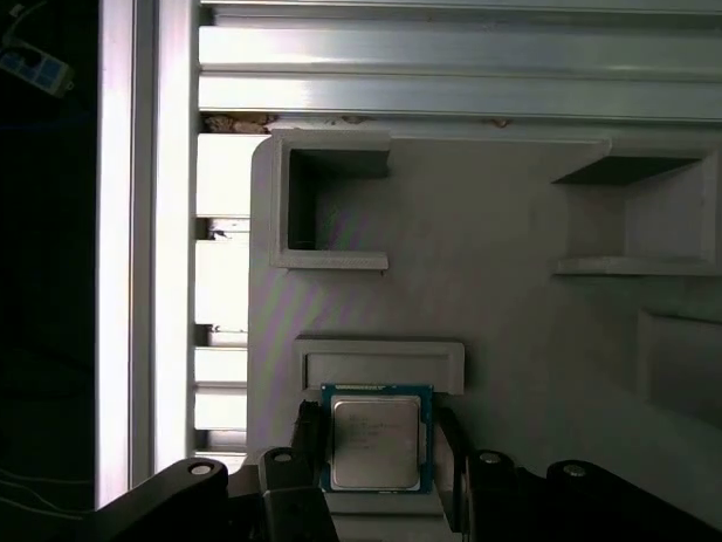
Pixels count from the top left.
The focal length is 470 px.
Farther one, the cpu @ (376,439) or the spot at pixel (49,345)? Answer: spot at pixel (49,345)
Measure the cpu @ (376,439) to the spot at pixel (49,345), straight line. [millimeters] Number only. Answer: 1102
Kindly provide the distance between the spot at pixel (382,102) and the spot at pixel (558,382). [millimeters] Number only. Answer: 121
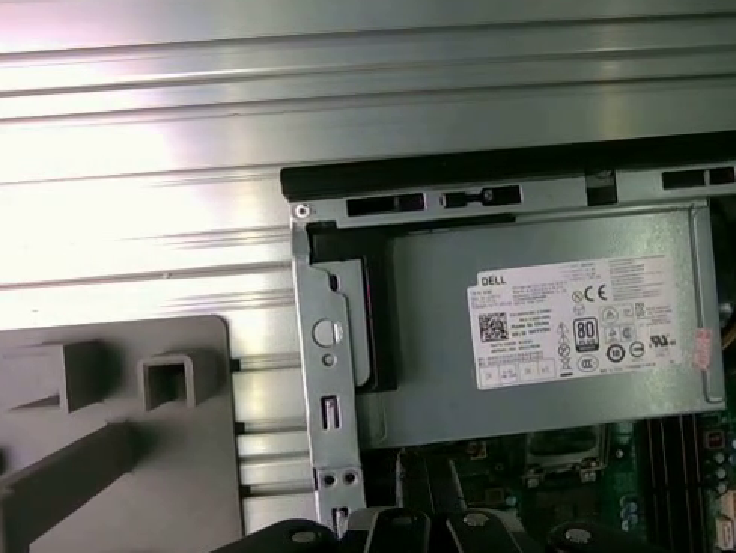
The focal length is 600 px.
Farther one, the spot at pixel (48,190) or the power-supply box @ (554,315)? Answer: spot at pixel (48,190)
Measure the power-supply box @ (554,315) to the grey parts fixture @ (89,416), straight line. [millimeters] Number only. Answer: 292
Kindly provide the distance between the spot at pixel (404,406) and the spot at pixel (48,190). [millimeters] Number only. Answer: 284
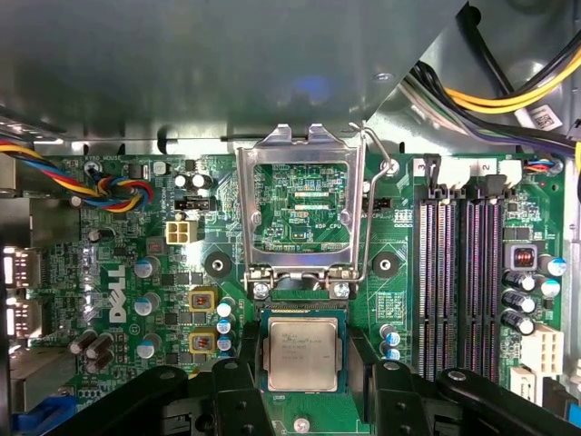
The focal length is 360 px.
Measure the spot at pixel (43,124) to the green motherboard @ (172,273), straight line. [millimeters] Number only. Answer: 78
Kindly provide the distance between the spot at pixel (444,79) and the upright silver load plate @ (300,203). [millimeters] Number only. Answer: 90
